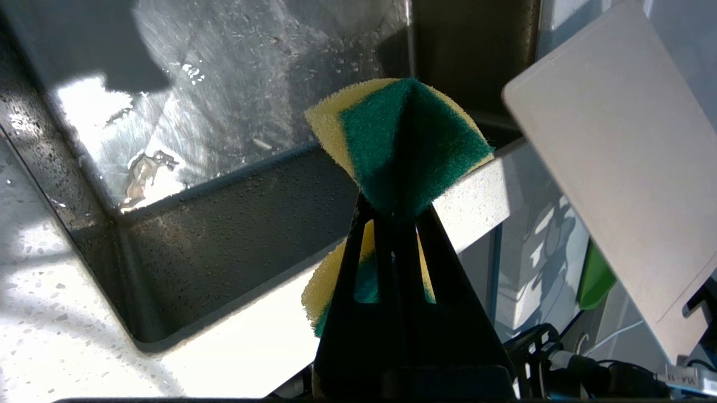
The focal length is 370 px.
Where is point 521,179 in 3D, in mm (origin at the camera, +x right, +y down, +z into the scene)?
(215, -36, 479)

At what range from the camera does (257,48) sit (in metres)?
0.438

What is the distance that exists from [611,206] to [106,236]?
50.1cm

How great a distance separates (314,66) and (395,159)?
42.9 centimetres

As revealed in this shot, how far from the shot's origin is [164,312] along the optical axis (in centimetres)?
27.3

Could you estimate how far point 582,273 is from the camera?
2.651 feet

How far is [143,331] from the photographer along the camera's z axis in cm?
25.2

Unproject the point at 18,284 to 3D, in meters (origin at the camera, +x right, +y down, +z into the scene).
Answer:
(-0.167, 0.038, 0.177)

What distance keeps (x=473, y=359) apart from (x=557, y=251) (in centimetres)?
68.1

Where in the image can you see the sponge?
(403, 140)

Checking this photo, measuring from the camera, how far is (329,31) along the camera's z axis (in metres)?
0.494

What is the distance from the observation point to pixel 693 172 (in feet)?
1.458

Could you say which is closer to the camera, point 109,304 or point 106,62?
point 109,304

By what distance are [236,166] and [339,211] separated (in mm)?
147

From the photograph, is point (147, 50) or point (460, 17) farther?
point (460, 17)

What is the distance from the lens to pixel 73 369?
0.203 m

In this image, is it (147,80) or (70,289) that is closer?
(70,289)

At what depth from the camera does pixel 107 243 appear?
0.972 ft
